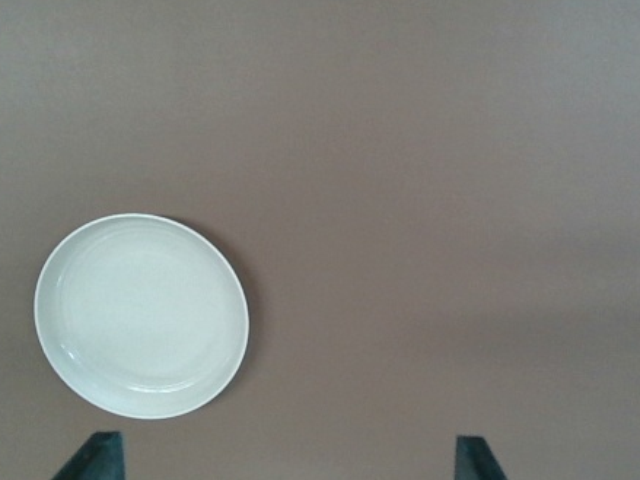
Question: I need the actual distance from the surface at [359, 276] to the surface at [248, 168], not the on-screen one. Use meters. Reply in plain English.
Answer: Straight line: 0.142 m.

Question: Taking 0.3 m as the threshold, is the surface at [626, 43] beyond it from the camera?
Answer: yes

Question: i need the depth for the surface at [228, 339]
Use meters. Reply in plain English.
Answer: I'd say 0.535 m.

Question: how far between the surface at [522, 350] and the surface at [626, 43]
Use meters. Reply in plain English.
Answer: Somewhere around 0.290 m.

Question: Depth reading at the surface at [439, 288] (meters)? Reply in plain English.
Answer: Close to 0.526 m.

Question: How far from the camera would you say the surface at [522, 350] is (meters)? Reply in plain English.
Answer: Maybe 0.535 m.

